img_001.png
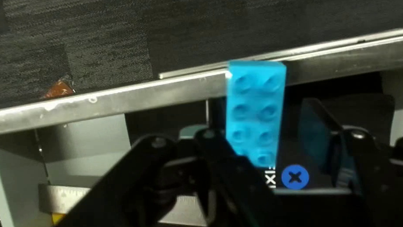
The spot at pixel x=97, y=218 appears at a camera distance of 8 cm.
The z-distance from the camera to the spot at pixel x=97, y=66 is 126 cm.
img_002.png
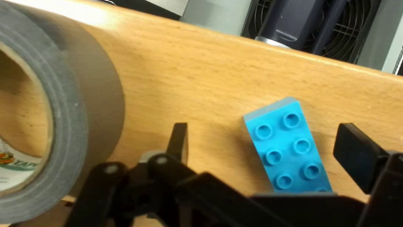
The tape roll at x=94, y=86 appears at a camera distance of 15 cm.
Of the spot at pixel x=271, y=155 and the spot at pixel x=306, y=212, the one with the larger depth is the spot at pixel x=271, y=155.
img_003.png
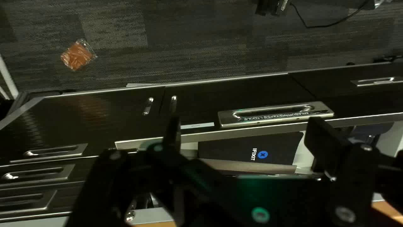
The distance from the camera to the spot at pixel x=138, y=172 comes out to 11 cm.
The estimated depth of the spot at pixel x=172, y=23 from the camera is 125 cm.
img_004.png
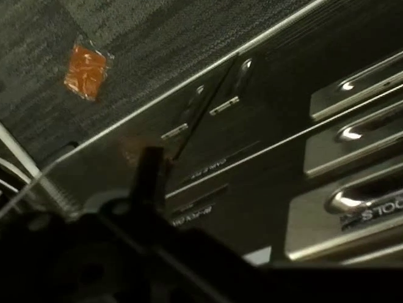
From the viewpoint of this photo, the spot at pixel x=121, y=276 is 12 cm away.
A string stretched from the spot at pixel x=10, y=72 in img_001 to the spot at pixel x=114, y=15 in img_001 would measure 50 cm.
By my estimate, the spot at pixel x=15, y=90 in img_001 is 132 cm from the camera.
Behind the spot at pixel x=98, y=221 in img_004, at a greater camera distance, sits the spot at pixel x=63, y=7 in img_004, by 102 cm.
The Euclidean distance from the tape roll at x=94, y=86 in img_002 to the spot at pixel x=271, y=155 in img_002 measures 11 cm.
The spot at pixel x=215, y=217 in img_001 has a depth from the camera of 9 cm.
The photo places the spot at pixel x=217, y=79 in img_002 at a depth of 17 cm.
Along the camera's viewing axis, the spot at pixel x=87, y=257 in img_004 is 11 cm out.
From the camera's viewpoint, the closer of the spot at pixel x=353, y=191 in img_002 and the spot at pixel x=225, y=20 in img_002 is the spot at pixel x=353, y=191 in img_002.
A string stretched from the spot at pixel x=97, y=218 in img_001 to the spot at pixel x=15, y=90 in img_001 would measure 144 cm.
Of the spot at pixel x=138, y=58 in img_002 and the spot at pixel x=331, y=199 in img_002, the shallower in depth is the spot at pixel x=331, y=199 in img_002.
